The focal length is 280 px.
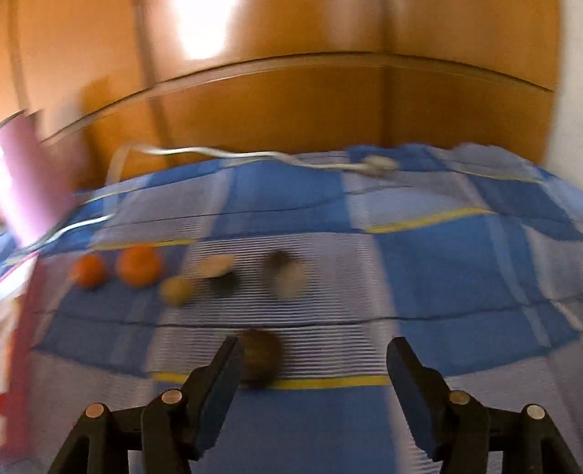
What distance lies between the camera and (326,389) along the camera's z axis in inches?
6.03

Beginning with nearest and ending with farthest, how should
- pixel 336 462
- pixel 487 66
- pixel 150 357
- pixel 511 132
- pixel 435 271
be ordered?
pixel 336 462, pixel 150 357, pixel 435 271, pixel 487 66, pixel 511 132

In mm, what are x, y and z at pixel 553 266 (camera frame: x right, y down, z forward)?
(246, 20, 178)

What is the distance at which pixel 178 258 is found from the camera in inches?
10.85

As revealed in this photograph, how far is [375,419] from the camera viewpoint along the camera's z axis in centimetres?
13.1

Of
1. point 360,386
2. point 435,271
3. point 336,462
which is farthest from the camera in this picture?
point 435,271

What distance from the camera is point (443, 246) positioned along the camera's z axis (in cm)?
23.8

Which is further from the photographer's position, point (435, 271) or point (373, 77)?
point (373, 77)

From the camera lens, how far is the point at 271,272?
0.20m

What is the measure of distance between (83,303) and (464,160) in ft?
1.88

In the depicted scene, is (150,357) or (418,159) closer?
(150,357)

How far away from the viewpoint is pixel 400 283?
0.21 m

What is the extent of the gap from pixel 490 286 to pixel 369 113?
33.8 cm

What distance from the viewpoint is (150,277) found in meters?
0.24

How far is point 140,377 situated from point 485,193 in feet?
1.42

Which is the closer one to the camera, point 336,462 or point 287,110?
point 336,462

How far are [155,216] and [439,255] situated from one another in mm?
342

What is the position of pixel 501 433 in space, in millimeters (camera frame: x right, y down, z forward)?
(58, 54, 47)

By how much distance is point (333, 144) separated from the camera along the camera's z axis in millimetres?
459

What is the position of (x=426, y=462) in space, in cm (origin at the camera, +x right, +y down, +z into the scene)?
(7.2, 12.1, 10.2)

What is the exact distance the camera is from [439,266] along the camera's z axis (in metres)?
0.22

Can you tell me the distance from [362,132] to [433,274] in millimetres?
309

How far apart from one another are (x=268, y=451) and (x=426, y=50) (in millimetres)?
528
